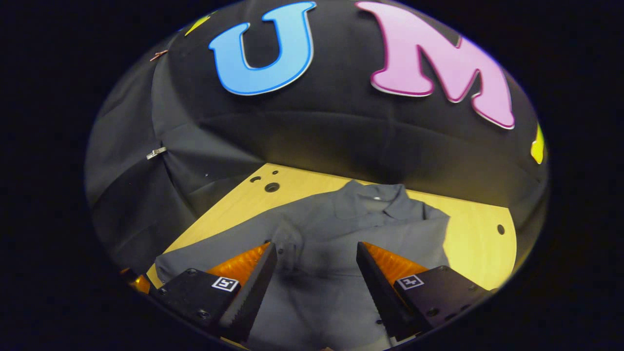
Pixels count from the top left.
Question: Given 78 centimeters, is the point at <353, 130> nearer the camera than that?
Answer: yes

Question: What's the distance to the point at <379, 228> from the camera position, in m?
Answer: 0.347 meters or so.

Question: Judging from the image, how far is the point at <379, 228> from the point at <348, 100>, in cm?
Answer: I get 34.8 centimeters.

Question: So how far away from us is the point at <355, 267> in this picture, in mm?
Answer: Approximately 268 millimeters.

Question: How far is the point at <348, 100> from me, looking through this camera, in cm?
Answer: Around 29.4 centimeters.

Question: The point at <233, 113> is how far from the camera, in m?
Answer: The camera is 0.434 meters from the point at <233, 113>.

